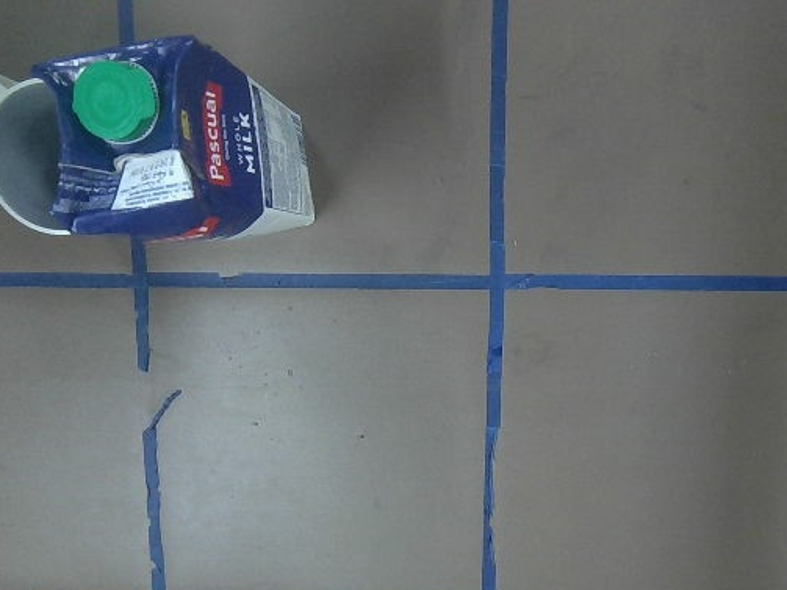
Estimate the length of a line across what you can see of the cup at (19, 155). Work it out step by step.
True span ≈ 7.6 cm
Edges: (12, 81), (26, 226)
Apparent span = √((26 − 12)² + (226 − 81)²) = 146 px
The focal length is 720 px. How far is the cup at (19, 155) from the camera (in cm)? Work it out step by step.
Distance from the camera = focal length × true span ÷ apparent span = 720 × 7.6 ÷ 146 = 37.5 cm
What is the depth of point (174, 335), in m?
0.50
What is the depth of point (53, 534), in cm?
53.0
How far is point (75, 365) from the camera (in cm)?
50.7
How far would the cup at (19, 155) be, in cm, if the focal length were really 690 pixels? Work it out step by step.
Distance from the camera = focal length × true span ÷ apparent span = 690 × 7.6 ÷ 146 = 35.9 cm
